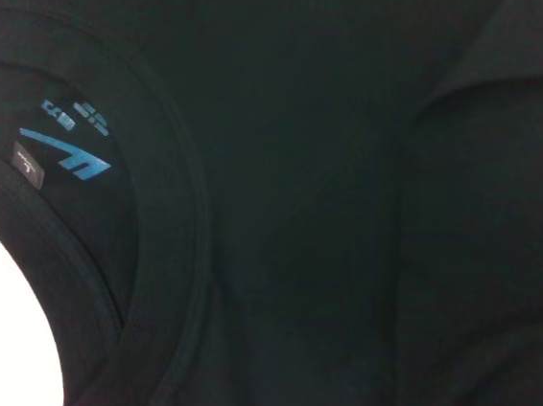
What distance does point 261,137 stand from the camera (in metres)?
0.222

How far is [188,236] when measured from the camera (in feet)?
0.722

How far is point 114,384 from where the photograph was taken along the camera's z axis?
219 millimetres

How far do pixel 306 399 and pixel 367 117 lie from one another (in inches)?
4.15

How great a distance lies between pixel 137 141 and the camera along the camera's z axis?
0.229m

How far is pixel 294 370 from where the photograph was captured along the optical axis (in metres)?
0.209

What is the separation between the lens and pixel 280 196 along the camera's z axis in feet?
0.715

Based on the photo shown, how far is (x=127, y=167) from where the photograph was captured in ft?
0.753

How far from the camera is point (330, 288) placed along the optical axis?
0.211 metres

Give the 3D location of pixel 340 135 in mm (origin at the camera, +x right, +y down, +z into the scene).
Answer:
(26, -25, 218)

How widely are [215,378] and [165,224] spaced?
0.060 m

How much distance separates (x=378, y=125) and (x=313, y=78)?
31 millimetres

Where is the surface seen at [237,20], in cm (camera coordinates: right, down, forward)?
(-1.3, -7.2, 22.9)

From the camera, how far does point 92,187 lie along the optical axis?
0.231 metres

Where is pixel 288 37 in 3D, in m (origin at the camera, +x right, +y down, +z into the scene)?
(0.006, -0.064, 0.224)

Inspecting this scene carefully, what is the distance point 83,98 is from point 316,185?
100 mm

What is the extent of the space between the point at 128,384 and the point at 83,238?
0.058 m

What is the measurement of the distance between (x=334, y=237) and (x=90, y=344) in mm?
100
